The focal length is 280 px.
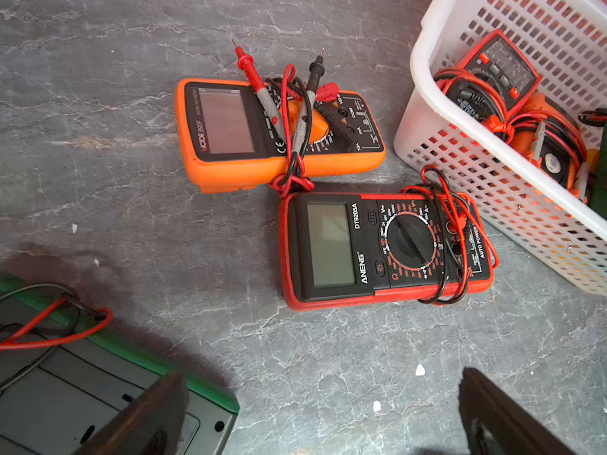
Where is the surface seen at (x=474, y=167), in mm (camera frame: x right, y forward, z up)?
(144, 227, 47)

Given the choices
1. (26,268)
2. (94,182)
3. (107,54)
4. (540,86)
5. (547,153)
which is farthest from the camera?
(540,86)

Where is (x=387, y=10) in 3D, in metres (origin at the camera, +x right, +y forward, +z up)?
(0.109, 0.355, 0.262)

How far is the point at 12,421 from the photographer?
0.153 metres

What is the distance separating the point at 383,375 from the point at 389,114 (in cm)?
24.7

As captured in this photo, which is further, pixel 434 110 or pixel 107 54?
pixel 107 54

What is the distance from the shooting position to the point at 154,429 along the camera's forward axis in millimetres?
81

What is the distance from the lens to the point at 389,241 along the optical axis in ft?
0.756

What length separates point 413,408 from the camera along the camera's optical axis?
23.1cm

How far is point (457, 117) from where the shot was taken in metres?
0.184

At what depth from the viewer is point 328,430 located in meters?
0.213

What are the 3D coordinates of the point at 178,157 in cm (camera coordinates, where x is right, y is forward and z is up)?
(-10.3, 24.3, 5.5)

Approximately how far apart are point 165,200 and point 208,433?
156mm

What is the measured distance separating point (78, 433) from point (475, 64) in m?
0.410

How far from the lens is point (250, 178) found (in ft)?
0.691

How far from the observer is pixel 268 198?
0.251 m

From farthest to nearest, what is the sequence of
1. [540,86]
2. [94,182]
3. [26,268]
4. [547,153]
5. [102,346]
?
[540,86] > [547,153] > [94,182] > [26,268] > [102,346]

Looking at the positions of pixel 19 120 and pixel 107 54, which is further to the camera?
pixel 107 54

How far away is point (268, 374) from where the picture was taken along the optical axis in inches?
8.43

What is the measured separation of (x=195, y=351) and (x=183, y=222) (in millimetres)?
91

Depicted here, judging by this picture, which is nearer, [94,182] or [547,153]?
[94,182]

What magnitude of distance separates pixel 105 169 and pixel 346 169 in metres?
0.191

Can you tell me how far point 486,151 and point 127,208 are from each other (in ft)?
0.901
